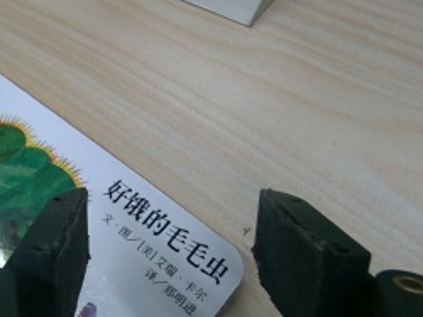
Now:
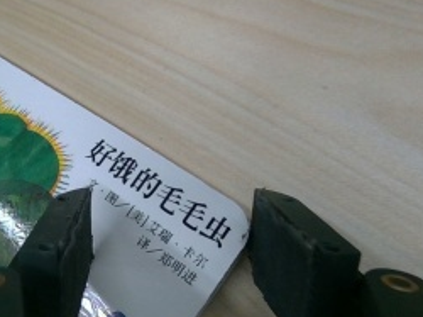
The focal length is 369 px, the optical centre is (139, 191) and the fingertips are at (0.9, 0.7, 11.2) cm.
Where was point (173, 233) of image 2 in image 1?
[177, 268]
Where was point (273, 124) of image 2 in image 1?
[289, 170]
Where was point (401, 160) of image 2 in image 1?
[397, 210]
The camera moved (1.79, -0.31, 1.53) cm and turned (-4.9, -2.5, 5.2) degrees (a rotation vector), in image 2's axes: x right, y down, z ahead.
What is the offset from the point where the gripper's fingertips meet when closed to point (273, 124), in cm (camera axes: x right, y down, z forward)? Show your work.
Same point in image 1: (289, 170)
Lens distortion: small
Corrected for the turn = (289, 170) rotated by (4.9, 2.5, -5.2) degrees = (306, 123)
Parallax in x = 306 - 273 = 33 px
Pixels from centre = 306 - 139 = 167 px
Depth = (focal length * move right - pixels from centre * move ahead) / parallax = (369 * 1.79 - 167 * 1.53) / 33 = (660.51 - 255.51) / 33 = 405 / 33 = 12.3 cm
Right of the camera = (x - centre x) * depth / focal length = (273 - 139) * 12.3 / 369 = 4.5 cm
Down from the camera = (y - centre y) * depth / focal length = (124 - 191) * 12.3 / 369 = -2.2 cm
Offset = (right, down, depth) - fingertips = (4.5, -2.2, 12.3) - (0.9, 0.7, 11.2) = (3.6, -2.9, 1.1) cm
If I closed now, would that point be between the fingertips? no
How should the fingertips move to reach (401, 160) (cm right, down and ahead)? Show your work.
Same point in image 1: (397, 210)
Lens distortion: small
Corrected for the turn = (397, 210) rotated by (4.9, 2.5, -5.2) degrees = (422, 154)
Parallax in x = 422 - 401 = 21 px
Pixels from centre = 422 - 139 = 283 px
Depth = (focal length * move right - pixels from centre * move ahead) / parallax = (369 * 1.79 - 283 * 1.53) / 21 = (660.51 - 432.99) / 21 = 227.52 / 21 = 10.8 cm
Right of the camera = (x - centre x) * depth / focal length = (401 - 139) * 10.8 / 369 = 7.7 cm
Down from the camera = (y - centre y) * depth / focal length = (160 - 191) * 10.8 / 369 = -0.9 cm
Offset = (right, down, depth) - fingertips = (7.7, -0.9, 10.8) - (0.9, 0.7, 11.2) = (6.8, -1.6, -0.4) cm
If I closed now, would that point be between the fingertips? no
